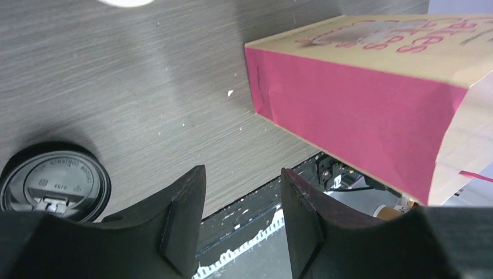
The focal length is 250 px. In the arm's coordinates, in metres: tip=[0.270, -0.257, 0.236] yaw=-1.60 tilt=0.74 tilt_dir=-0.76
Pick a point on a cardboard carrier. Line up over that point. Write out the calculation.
Cardboard carrier: pixel (372, 83)
Where the gripper would land: (155, 104)
Error right in the picture ~ 0.125 m
Error up in the picture ~ 0.043 m
Picture right, in the arm's axes = (cos(yaw), sin(yaw)) = (cos(-1.60), sin(-1.60)) = (-0.029, -1.000)
Picture up, in the arm's axes = (-sin(yaw), cos(yaw)) = (1.000, -0.029)
Move = error right * picture right + error up * picture up = 0.125 * (-0.029, -1.000) + 0.043 * (1.000, -0.029) = (0.039, -0.126) m
New position = tip + move = (0.270, -0.257) + (0.039, -0.126) = (0.309, -0.383) m
Distance to move = sqrt(0.039**2 + (-0.126)**2) = 0.132 m
Already lined up (within 0.02 m)? 0.132 >= 0.02, so no
